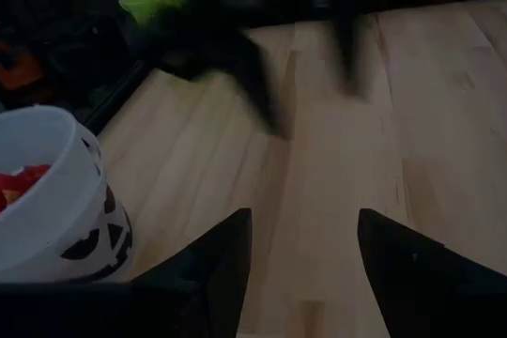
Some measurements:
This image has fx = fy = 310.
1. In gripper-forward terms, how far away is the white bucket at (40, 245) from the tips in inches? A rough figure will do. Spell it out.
two inches
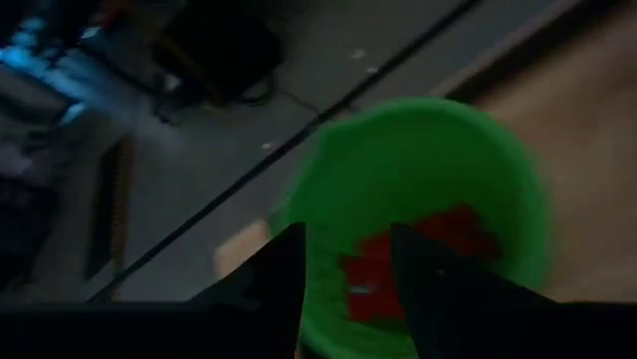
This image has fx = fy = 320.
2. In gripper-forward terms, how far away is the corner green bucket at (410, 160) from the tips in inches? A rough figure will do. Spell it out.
six inches
